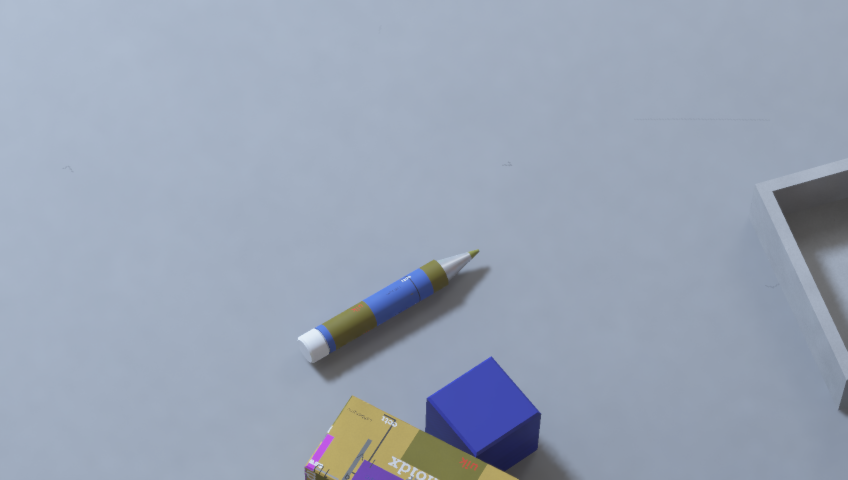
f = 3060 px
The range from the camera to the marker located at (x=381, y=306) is 1.53 metres.
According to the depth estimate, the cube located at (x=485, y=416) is 1.47 metres from the camera.
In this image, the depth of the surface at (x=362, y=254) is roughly 1.56 metres.
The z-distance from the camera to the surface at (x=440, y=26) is 1.64 metres.
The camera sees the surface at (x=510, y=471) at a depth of 1.50 metres.
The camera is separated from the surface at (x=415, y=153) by 1.60 metres.
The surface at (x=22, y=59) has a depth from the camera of 1.62 metres.
